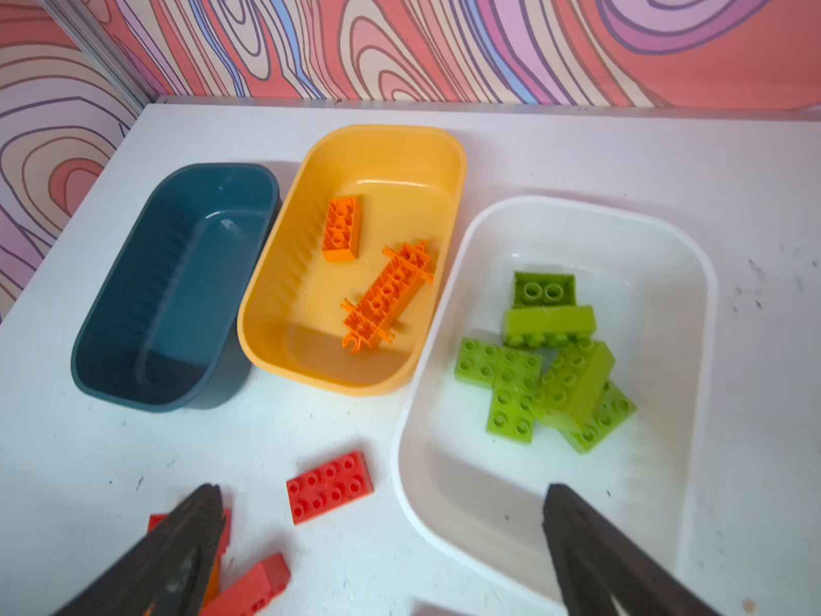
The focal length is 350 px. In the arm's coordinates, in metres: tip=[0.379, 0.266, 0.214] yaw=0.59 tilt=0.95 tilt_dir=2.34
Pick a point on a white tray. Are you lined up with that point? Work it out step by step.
White tray: at (471, 482)
Spot straight below the gripper: (434, 492)
Error right in the image ≈ 0.027 m
Error up in the image ≈ 0.007 m
Image right, in the arm's axes = (cos(yaw), sin(yaw)) = (cos(0.59), sin(0.59)) = (0.831, 0.556)
Image up, in the arm's axes = (-sin(yaw), cos(yaw)) = (-0.556, 0.831)
Move = error right * image right + error up * image up = 0.027 * (0.831, 0.556) + 0.007 * (-0.556, 0.831) = (0.019, 0.021) m
Goal = tip + move = (0.379, 0.266) + (0.019, 0.021) = (0.398, 0.287) m
Distance to move = sqrt(0.019^2 + 0.021^2) = 0.028 m
Lined up (within 0.02 m)? 0.028 >= 0.02, so no
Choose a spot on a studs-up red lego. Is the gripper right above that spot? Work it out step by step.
Studs-up red lego: at (337, 482)
Spot straight below the gripper: (434, 492)
Error right in the image ≈ -0.075 m
Error up in the image ≈ 0.007 m
Image right, in the arm's axes = (cos(yaw), sin(yaw)) = (cos(0.59), sin(0.59)) = (0.831, 0.556)
Image up, in the arm's axes = (-sin(yaw), cos(yaw)) = (-0.556, 0.831)
Move = error right * image right + error up * image up = -0.075 * (0.831, 0.556) + 0.007 * (-0.556, 0.831) = (-0.066, -0.036) m
Goal = tip + move = (0.379, 0.266) + (-0.066, -0.036) = (0.313, 0.230) m
Distance to move = sqrt((-0.066)^2 + (-0.036)^2) = 0.075 m
Lined up (within 0.02 m)? 0.075 >= 0.02, so no
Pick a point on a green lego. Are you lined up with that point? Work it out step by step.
Green lego: at (539, 326)
Spot straight below the gripper: (434, 492)
Error right in the image ≈ 0.090 m
Error up in the image ≈ 0.107 m
Image right, in the arm's axes = (cos(yaw), sin(yaw)) = (cos(0.59), sin(0.59)) = (0.831, 0.556)
Image up, in the arm's axes = (-sin(yaw), cos(yaw)) = (-0.556, 0.831)
Move = error right * image right + error up * image up = 0.090 * (0.831, 0.556) + 0.107 * (-0.556, 0.831) = (0.015, 0.139) m
Goal = tip + move = (0.379, 0.266) + (0.015, 0.139) = (0.394, 0.405) m
Distance to move = sqrt(0.015^2 + 0.139^2) = 0.140 m
Lined up (within 0.02 m)? 0.140 >= 0.02, so no
